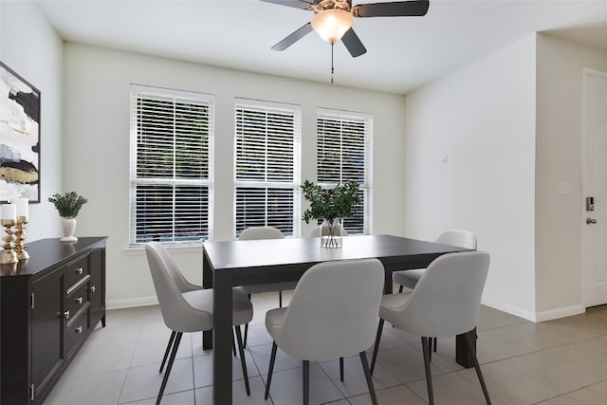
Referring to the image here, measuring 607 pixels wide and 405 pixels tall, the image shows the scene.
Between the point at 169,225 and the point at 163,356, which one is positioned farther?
the point at 169,225

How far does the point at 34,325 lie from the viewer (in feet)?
5.37

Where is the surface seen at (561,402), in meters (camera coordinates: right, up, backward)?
(1.51, -1.17, -1.84)

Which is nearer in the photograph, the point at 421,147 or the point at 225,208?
the point at 225,208

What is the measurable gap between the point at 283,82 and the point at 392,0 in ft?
5.87

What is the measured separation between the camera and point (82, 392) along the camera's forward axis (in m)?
1.95

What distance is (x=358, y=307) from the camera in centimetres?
147

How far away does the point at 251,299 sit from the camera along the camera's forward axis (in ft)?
12.5

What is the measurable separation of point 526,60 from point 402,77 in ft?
4.60

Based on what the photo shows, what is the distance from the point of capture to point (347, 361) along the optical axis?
91.3 inches

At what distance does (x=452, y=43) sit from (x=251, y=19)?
80.9 inches

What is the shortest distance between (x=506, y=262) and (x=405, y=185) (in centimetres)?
188

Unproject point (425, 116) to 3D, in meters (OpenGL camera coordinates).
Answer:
(1.74, 1.23, -4.52)

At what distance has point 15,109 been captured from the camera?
227cm

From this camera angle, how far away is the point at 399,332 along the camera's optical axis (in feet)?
9.44

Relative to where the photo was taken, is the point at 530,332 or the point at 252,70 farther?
the point at 252,70

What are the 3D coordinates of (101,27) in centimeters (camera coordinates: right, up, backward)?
(-189, 164, -296)

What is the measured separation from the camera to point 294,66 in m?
3.82

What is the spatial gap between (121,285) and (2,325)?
2053 millimetres

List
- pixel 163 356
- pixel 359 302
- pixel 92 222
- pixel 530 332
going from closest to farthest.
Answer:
pixel 359 302, pixel 163 356, pixel 530 332, pixel 92 222

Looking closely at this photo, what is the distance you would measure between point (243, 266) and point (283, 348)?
1.43 ft

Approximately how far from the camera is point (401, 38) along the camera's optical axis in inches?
125

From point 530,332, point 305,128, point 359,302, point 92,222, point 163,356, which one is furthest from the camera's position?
point 305,128
